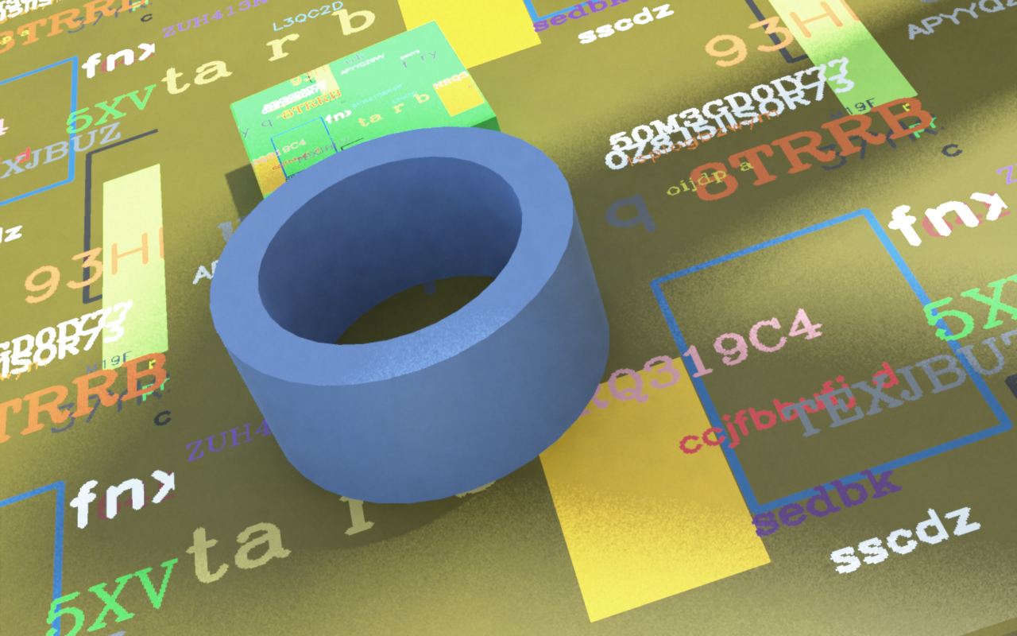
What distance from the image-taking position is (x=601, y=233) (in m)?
0.459

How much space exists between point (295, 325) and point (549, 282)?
92 millimetres

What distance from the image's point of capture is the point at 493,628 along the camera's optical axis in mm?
362

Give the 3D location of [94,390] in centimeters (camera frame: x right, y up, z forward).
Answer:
(-13.2, -2.3, 46.7)

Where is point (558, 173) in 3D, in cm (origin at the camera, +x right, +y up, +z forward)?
(1.4, 4.0, 40.7)

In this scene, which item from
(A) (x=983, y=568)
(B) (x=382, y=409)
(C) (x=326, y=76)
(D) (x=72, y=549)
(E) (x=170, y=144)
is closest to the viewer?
(A) (x=983, y=568)

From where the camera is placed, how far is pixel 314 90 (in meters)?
0.511

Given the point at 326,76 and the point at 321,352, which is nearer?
the point at 321,352

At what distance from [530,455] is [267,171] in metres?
0.148

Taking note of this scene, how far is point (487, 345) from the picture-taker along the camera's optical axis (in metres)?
0.368

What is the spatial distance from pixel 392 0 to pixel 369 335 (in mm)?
196

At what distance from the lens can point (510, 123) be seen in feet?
1.684

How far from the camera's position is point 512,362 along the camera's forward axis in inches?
14.82

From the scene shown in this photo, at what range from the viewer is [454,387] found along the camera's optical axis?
0.371 meters

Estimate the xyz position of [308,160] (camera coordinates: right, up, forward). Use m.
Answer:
(-0.066, 0.052, 0.481)

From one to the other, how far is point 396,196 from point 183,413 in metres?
0.093

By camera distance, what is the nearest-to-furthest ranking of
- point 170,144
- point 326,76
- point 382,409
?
1. point 382,409
2. point 326,76
3. point 170,144

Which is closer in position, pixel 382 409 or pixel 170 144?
pixel 382 409

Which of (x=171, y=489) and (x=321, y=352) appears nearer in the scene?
(x=321, y=352)

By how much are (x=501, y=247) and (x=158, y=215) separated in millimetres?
151

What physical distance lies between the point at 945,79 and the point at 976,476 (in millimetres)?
162

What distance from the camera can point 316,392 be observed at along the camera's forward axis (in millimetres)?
372

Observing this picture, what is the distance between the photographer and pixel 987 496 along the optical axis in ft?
1.159
